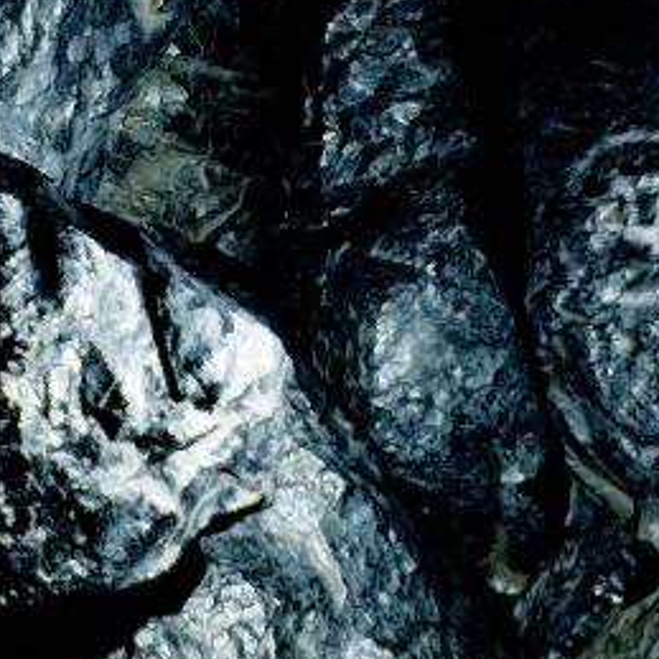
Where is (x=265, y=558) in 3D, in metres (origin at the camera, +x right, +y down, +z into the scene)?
(-0.58, 1.93, 7.44)

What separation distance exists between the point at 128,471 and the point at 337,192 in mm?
5643

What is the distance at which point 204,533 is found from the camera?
5.72 meters

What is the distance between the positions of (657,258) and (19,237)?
255 inches

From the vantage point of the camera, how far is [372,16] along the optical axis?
872 centimetres

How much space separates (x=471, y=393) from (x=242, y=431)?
13.0 feet

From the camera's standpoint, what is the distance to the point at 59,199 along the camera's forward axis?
4676mm

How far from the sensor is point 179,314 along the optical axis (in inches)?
186

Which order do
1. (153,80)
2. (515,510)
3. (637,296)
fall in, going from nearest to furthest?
1. (153,80)
2. (637,296)
3. (515,510)

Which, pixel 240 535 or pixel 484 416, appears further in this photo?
pixel 484 416

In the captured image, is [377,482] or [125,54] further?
[377,482]

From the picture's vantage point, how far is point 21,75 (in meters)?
4.82

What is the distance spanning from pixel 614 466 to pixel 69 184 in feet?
19.5

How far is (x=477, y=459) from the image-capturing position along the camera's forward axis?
8840mm

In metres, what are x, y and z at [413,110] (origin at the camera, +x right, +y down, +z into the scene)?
(0.94, -2.50, 9.04)

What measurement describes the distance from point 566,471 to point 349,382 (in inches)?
96.8

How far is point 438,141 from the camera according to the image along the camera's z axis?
901cm

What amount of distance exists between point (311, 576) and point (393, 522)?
1.02m

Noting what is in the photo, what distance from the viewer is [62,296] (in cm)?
389

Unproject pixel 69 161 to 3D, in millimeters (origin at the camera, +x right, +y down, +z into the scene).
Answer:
(-1861, -1210, 5580)

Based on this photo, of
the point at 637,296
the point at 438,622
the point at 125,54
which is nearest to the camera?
the point at 125,54

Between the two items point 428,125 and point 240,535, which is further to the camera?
point 428,125

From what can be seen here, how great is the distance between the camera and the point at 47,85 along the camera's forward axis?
16.8 feet
